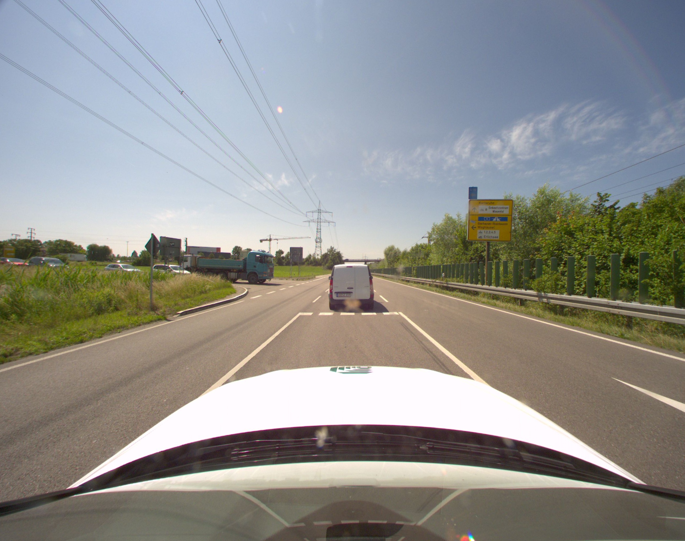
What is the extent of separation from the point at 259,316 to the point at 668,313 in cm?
1024

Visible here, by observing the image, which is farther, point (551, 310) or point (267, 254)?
point (267, 254)

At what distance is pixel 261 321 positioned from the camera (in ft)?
25.3

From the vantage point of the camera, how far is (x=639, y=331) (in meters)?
5.80

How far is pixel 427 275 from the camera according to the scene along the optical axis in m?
23.0

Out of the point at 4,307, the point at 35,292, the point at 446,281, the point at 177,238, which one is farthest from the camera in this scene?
the point at 177,238

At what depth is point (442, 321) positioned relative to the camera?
7509 mm

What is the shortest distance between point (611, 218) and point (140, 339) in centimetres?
1617

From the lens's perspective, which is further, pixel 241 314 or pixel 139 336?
pixel 241 314

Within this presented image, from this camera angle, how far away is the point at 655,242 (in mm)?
8040

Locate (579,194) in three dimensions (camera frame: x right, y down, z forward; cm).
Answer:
(1335, -425, 1472)

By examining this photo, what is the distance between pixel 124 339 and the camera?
591 centimetres

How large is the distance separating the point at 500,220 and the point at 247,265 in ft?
73.5

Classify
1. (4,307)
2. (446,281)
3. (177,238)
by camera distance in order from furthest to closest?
(177,238) → (446,281) → (4,307)

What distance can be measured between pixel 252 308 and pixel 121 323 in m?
4.27

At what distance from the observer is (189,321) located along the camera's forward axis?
25.7ft

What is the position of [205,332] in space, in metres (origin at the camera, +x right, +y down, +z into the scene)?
(-3.57, 1.58, 6.47)

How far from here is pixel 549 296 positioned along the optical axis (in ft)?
28.0

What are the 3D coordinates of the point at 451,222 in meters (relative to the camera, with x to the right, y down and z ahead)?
(10.08, -4.49, 24.88)

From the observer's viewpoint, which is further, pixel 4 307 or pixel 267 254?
pixel 267 254

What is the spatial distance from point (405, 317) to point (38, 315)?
10.2 meters

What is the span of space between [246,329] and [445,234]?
79.6 feet

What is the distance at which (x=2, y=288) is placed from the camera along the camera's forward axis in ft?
23.2
